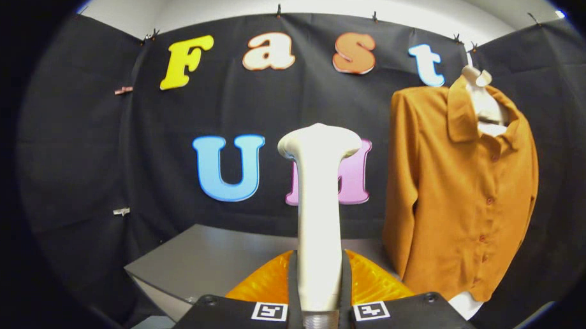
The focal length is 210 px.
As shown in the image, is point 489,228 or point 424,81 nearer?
point 489,228

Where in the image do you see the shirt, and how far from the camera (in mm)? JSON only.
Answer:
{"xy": [460, 191], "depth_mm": 301}

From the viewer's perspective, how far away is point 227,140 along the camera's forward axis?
85.3 centimetres

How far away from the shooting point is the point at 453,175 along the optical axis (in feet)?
1.00

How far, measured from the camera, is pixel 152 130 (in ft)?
2.75

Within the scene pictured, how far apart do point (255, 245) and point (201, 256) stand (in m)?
0.14

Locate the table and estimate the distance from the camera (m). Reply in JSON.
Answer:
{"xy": [208, 258], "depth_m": 0.394}

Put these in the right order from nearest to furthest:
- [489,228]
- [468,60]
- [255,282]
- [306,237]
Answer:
[255,282]
[306,237]
[489,228]
[468,60]

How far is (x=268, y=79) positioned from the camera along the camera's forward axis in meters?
0.85

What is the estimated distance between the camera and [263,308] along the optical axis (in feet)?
0.21

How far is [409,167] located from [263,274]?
0.32 meters

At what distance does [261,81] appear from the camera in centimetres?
84.6

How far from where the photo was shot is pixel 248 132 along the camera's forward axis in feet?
2.81

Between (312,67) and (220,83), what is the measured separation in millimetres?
417

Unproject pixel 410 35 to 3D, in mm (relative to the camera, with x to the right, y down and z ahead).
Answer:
(623, -834, 808)

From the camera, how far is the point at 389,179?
37.9 centimetres

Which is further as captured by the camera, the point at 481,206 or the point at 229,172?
the point at 229,172

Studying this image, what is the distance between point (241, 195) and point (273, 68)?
652 millimetres

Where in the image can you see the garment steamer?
(318,210)

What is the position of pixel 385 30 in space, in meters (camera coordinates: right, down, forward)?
(0.461, -0.829, 0.814)
